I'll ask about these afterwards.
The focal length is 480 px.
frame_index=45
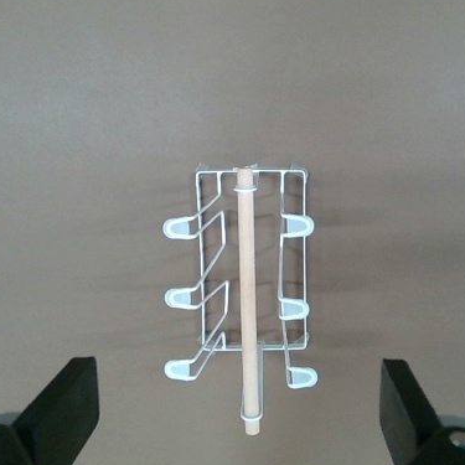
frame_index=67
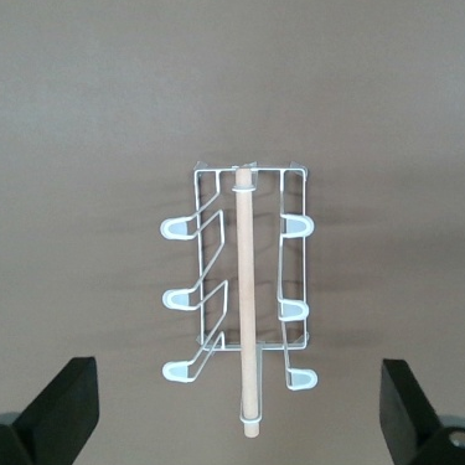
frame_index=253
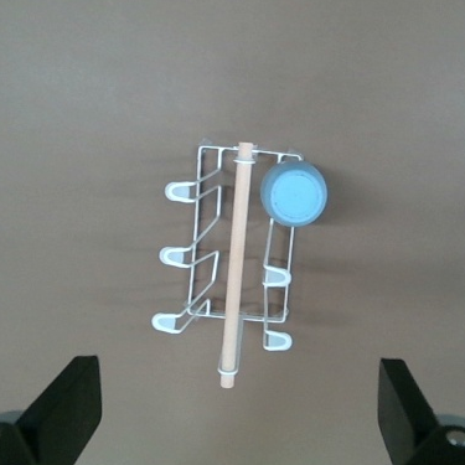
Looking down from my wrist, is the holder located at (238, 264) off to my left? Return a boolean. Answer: true
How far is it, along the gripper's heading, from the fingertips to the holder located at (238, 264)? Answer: 31.0 cm
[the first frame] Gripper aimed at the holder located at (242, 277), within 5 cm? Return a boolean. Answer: true
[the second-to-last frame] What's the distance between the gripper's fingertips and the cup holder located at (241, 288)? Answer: 26.1 cm
